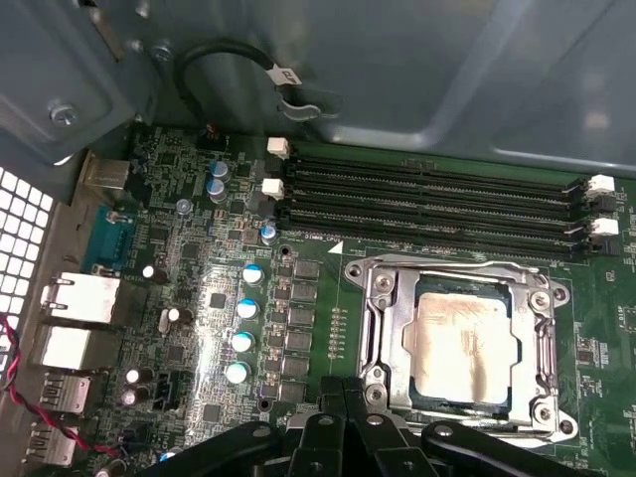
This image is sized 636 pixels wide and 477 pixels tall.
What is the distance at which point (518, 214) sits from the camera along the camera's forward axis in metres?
0.186

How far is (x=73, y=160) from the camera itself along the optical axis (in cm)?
15.2

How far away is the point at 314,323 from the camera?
0.172 meters

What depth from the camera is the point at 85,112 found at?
4.97 inches

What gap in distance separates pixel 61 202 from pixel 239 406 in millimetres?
106

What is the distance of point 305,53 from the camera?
14.4 centimetres

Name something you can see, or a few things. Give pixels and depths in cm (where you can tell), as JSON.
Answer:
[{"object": "cpu cover", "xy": [383, 313], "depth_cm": 16.9}, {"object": "black cable", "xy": [230, 46]}]

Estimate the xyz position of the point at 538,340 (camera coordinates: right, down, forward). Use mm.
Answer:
(95, 42, 167)

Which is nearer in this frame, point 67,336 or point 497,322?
point 67,336

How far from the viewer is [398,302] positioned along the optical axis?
0.169 metres

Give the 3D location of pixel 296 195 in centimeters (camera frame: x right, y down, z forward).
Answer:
(-0.9, -2.2, 18.2)

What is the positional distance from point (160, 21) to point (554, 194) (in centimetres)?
18.2

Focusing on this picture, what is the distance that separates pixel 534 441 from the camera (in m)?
0.160

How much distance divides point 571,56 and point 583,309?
0.362 feet

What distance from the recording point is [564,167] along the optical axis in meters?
0.192

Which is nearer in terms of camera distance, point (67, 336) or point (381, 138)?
point (67, 336)

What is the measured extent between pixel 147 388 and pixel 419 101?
0.536 feet

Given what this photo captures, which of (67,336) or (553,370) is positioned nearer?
(67,336)
